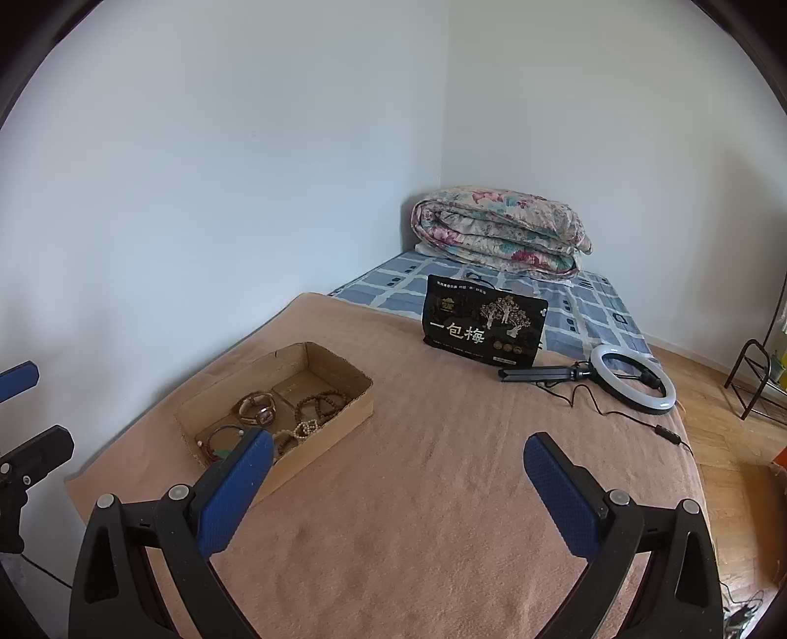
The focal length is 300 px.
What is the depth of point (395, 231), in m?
1.182
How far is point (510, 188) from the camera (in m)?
1.371
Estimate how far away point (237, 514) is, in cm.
7.6
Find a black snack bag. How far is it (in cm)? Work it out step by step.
Position in the image: (485, 322)
Edges: (423, 303), (541, 339)
Size in the image = sqrt((541 - 423)**2 + (339 - 303)**2) = 123 px
Real size ~ 23.8 cm
Distance = focal length * real size / size in the image = 300 * 23.8 / 123 = 58.0 cm
